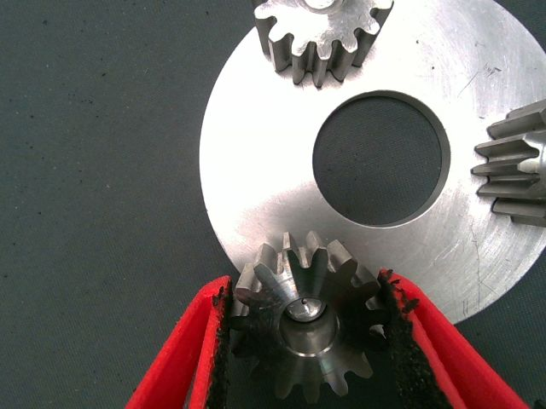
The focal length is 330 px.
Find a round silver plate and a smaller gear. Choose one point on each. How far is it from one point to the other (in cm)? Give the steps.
Round silver plate: at (457, 59), depth ≈ 11.8 cm
Smaller gear: at (514, 168), depth ≈ 10.0 cm
Offset across the image ≈ 4.2 cm
Depth offset = 11.8 - 10.0 = 1.8 cm
Total distance = √(offset across the image² + depth offset²) = √(4.2² + 1.8²) = 4.6 cm
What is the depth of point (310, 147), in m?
0.123
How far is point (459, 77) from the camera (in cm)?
11.9
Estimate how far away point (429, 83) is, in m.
0.119
